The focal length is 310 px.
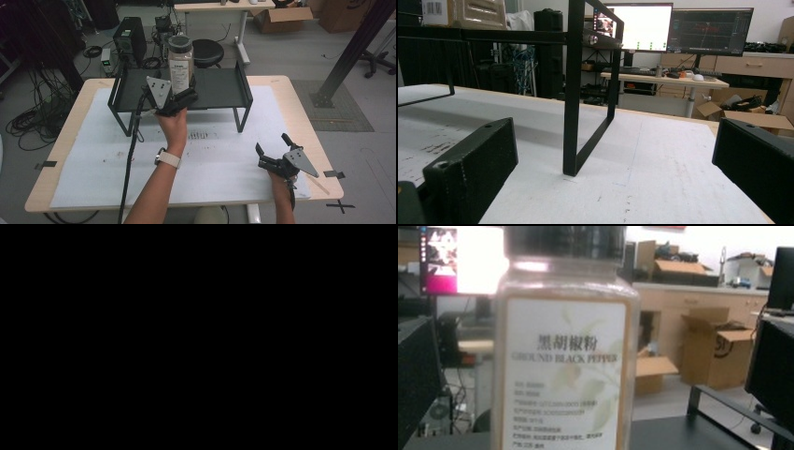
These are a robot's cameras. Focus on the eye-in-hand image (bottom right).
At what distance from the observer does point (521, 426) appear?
13.8 centimetres

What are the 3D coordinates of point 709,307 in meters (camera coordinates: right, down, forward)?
(0.979, -0.270, 2.850)

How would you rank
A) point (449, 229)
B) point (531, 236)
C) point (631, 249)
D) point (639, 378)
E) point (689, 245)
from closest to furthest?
point (531, 236)
point (449, 229)
point (631, 249)
point (639, 378)
point (689, 245)

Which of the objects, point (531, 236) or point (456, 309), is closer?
point (531, 236)

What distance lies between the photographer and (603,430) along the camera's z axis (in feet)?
0.486

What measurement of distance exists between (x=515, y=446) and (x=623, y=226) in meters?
0.114

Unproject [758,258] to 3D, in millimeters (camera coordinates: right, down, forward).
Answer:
(1738, -863, 3528)

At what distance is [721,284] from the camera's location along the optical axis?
3462 mm

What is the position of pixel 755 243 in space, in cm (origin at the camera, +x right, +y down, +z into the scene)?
(171.6, -102.4, 353.1)

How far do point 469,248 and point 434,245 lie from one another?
157mm

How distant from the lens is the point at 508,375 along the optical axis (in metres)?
0.134

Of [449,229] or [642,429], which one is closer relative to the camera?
[642,429]

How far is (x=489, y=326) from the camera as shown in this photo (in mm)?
1464

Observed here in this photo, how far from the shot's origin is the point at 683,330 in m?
2.832

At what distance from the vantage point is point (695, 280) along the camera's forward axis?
2.884 metres

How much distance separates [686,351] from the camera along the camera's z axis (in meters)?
2.809

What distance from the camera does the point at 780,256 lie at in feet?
6.159

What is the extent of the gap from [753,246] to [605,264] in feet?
12.790

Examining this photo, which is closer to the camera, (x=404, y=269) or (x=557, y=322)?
(x=557, y=322)

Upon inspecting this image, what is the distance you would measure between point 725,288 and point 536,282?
120.14 inches

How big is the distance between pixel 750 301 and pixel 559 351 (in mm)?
3196

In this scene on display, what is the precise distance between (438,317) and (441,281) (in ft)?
3.985

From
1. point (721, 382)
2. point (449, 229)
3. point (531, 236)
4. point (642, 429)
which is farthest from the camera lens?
point (721, 382)
